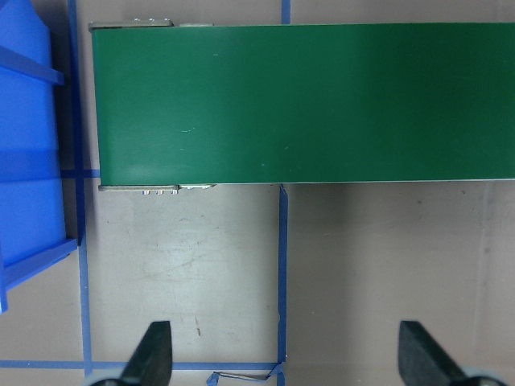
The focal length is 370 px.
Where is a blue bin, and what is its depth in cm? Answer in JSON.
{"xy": [35, 243], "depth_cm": 37.8}
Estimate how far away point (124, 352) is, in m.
0.463
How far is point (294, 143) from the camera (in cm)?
36.7
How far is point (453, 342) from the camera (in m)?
0.463
